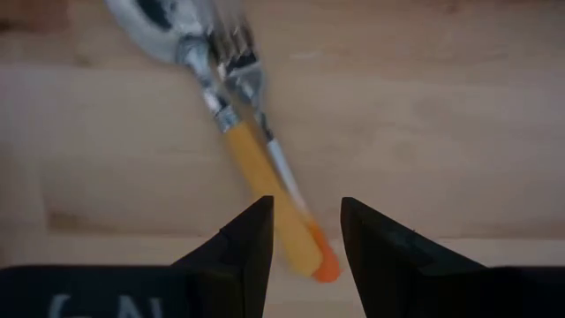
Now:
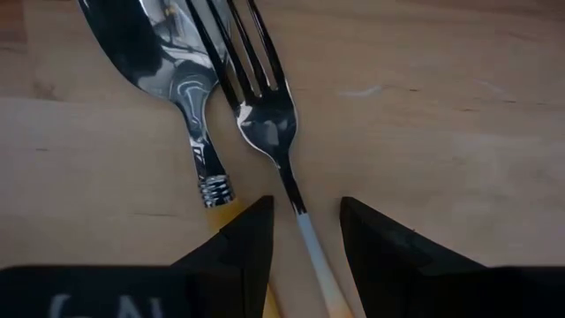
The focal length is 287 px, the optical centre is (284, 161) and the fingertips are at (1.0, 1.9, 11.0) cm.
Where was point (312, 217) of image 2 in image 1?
[281, 145]
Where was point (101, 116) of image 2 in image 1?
[126, 78]
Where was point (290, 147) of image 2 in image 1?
[261, 95]
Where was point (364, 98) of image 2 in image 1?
[311, 59]
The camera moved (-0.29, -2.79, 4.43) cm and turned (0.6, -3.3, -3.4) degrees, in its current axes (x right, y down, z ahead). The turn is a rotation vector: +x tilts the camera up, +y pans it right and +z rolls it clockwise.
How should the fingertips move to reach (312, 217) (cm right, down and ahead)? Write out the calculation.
In image 1: (281, 145)
Lens distortion: small
With the camera's turn undone = (281, 145) rotated by (-0.6, 3.3, 3.4) degrees = (298, 148)
Shift in y = 148 - 217 = -69 px
Pixels from centre = 148 - 161 = -13 px
Depth = (focal length · move down - pixels from centre · move ahead) / shift = (287 · (-2.79) - (-13) · 4.43) / (-69) = (-800.73 - (-57.59)) / (-69) = -743.14 / (-69) = 10.8 cm
Right of the camera = (x - centre x) · depth / focal length = (312 - 284) · 10.8 / 287 = 1.1 cm
Down from the camera = (y - centre y) · depth / focal length = (217 - 161) · 10.8 / 287 = 2.1 cm
Offset = (right, down, depth) - fingertips = (1.1, 2.1, 10.8) - (1.0, 1.9, 11.0) = (0.1, 0.2, -0.2) cm
Between the fingers? yes
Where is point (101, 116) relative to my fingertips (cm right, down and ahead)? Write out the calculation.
In image 1: (126, 78)
Lens distortion: small
With the camera's turn undone = (126, 78) rotated by (-0.6, 3.3, 3.4) degrees = (152, 75)
Shift in x = 152 - 101 = 51 px
Pixels from centre = 152 - 284 = -132 px
Depth = (focal length · move right - pixels from centre · move ahead) / shift = (287 · (-0.29) - (-132) · 4.43) / 51 = (-83.23 - (-584.76)) / 51 = 501.53 / 51 = 9.8 cm
Right of the camera = (x - centre x) · depth / focal length = (101 - 284) · 9.8 / 287 = -6.2 cm
Down from the camera = (y - centre y) · depth / focal length = (116 - 161) · 9.8 / 287 = -1.5 cm
Offset = (right, down, depth) - fingertips = (-6.2, -1.5, 9.8) - (1.0, 1.9, 11.0) = (-7.2, -3.4, -1.2) cm
Between the fingers? no
